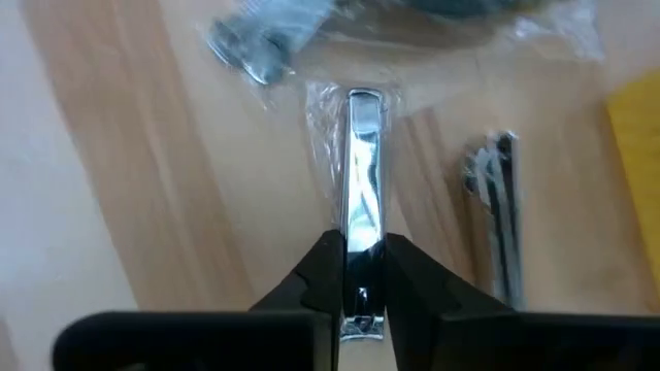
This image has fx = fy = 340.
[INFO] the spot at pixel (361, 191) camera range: 9.7 cm
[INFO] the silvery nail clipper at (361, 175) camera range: 9.8 cm
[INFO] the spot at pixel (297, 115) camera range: 9.7 cm
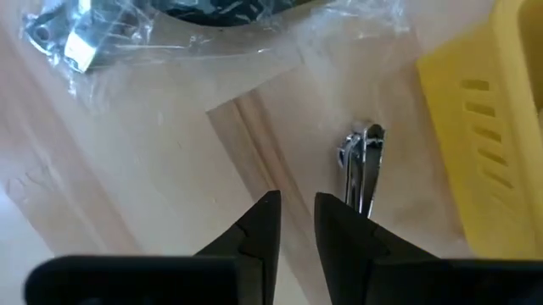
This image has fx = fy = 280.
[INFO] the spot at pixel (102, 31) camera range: 9.9 cm
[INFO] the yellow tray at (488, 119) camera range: 7.3 cm
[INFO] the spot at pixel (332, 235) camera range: 8.2 cm
